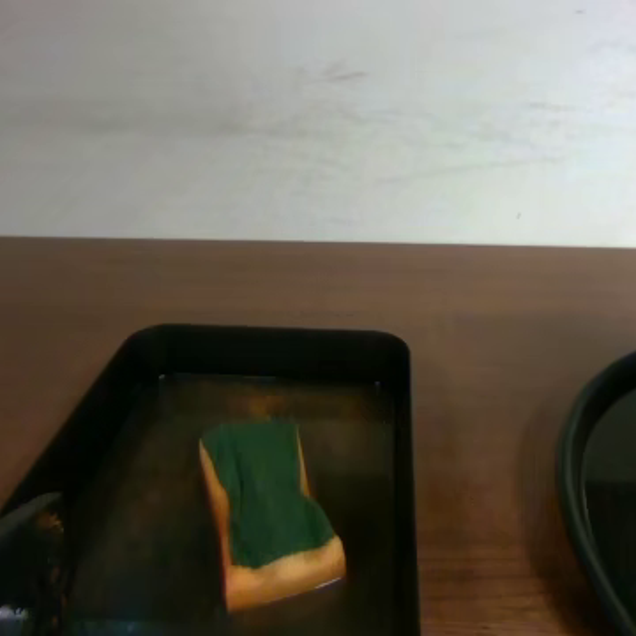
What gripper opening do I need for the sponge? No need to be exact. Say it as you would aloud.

forty-nine millimetres

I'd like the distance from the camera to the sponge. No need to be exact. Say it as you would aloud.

two hundred sixty-one millimetres

